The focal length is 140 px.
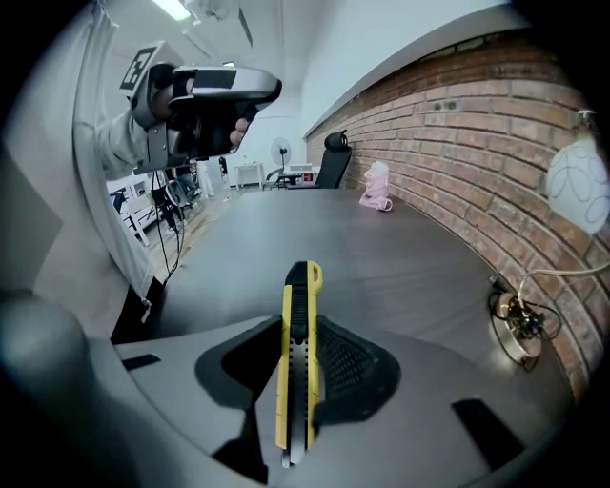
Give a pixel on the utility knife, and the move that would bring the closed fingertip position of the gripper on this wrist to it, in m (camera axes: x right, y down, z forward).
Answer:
(297, 353), offset (0.004, 0.029, -0.011)

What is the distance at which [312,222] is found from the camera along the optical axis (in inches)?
16.45

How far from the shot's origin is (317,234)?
14.11 inches

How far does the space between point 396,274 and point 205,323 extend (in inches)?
13.02

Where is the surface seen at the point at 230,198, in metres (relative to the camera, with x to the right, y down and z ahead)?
(-1.902, -1.257, 3.473)

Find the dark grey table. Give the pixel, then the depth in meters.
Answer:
(401, 256), 0.281 meters

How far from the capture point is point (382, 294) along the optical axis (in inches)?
8.09

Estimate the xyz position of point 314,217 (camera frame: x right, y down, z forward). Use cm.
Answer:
(3.7, -8.9, 44.6)

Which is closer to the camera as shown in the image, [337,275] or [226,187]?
[337,275]

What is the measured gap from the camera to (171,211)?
83.65 inches

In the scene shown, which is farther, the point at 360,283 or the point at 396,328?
the point at 360,283

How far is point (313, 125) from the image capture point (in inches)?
77.01

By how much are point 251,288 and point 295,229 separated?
20.7cm

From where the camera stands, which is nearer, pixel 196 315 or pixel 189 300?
pixel 196 315

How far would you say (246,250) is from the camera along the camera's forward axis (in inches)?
12.27

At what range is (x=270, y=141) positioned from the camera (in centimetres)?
360.5

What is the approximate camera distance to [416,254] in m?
0.286

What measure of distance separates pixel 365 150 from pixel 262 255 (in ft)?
3.586

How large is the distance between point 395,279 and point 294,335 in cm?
21.7
